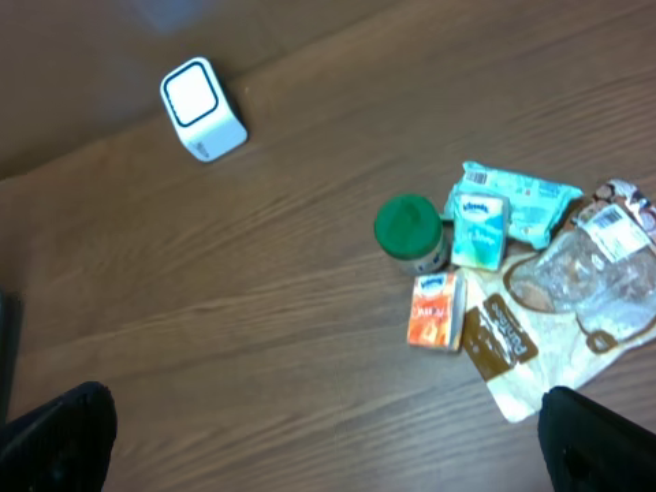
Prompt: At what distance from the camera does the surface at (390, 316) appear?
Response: About 50.1 cm

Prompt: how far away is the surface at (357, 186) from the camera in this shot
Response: About 57.3 cm

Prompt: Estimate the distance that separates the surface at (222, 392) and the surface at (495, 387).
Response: About 32.1 cm

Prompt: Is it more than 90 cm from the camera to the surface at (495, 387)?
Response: No

